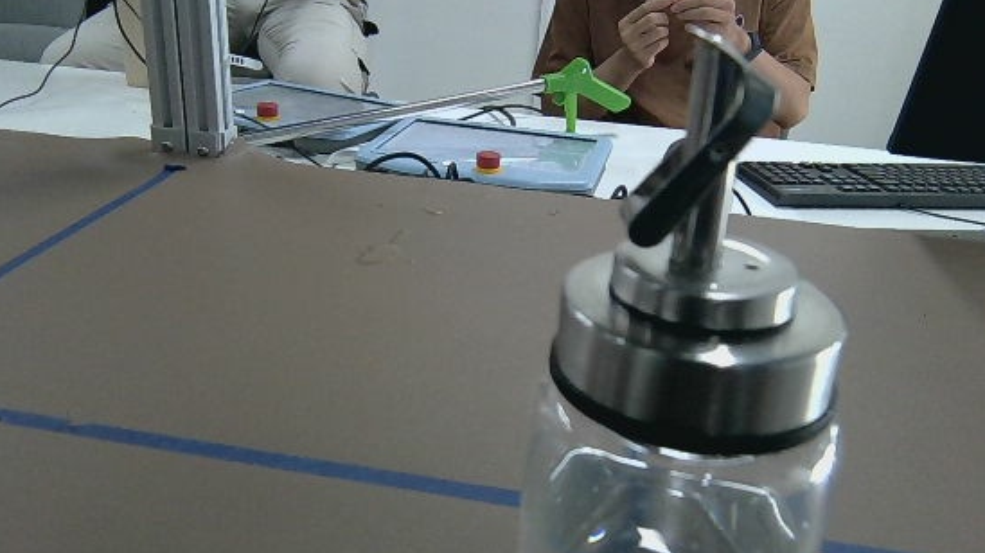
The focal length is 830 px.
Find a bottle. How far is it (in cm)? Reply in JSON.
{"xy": [682, 460], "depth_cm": 13.7}
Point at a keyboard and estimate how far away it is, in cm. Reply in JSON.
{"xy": [789, 184], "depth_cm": 105.4}
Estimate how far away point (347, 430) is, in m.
0.39
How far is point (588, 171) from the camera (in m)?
1.00
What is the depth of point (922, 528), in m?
0.35
